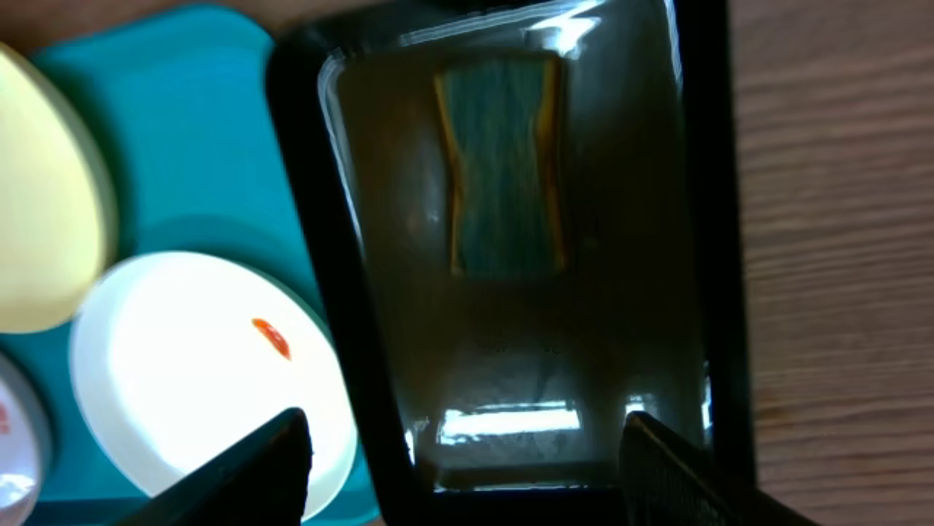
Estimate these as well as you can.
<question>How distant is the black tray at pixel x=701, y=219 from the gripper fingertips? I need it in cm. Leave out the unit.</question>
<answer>18.0</answer>
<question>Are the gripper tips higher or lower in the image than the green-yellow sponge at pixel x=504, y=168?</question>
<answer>lower</answer>
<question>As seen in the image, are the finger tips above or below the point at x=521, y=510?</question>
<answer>above</answer>
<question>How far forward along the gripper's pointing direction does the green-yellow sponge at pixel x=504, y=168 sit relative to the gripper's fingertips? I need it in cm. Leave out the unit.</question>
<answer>15.9</answer>
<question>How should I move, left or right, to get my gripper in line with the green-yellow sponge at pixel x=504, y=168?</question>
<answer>right</answer>
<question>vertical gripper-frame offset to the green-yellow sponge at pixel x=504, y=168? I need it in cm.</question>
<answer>1.6 up</answer>
